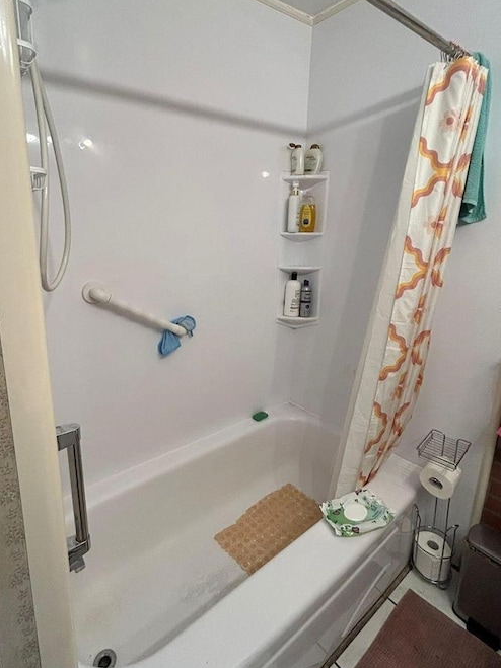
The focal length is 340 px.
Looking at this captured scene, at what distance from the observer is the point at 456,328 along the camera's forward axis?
140 centimetres

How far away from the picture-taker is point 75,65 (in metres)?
0.99

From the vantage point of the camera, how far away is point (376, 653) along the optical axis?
51.8 inches

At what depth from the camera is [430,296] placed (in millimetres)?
1246

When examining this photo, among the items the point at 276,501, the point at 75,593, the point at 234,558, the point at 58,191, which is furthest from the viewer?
the point at 276,501

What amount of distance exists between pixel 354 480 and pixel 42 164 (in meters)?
1.46

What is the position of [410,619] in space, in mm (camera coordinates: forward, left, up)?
(1424, -585, -1055)

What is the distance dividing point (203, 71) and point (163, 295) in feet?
2.97

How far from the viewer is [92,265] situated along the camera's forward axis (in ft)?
3.90

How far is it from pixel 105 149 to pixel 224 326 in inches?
35.3

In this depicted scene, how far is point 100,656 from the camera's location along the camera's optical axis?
3.81 feet

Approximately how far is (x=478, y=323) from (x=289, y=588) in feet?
3.60

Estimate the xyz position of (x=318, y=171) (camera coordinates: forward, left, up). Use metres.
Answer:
(1.65, -0.33, 0.81)

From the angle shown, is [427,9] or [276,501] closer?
[427,9]

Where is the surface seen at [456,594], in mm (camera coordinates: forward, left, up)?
(1460, -775, -981)

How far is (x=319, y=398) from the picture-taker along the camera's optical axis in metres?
1.93

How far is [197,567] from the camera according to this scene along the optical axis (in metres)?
1.48

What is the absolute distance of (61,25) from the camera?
3.09 feet

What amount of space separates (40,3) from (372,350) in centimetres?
150

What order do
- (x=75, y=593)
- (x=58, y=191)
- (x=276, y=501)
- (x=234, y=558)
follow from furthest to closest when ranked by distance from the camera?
(x=276, y=501) > (x=234, y=558) > (x=75, y=593) > (x=58, y=191)

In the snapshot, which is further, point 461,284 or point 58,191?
point 461,284

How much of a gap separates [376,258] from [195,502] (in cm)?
139
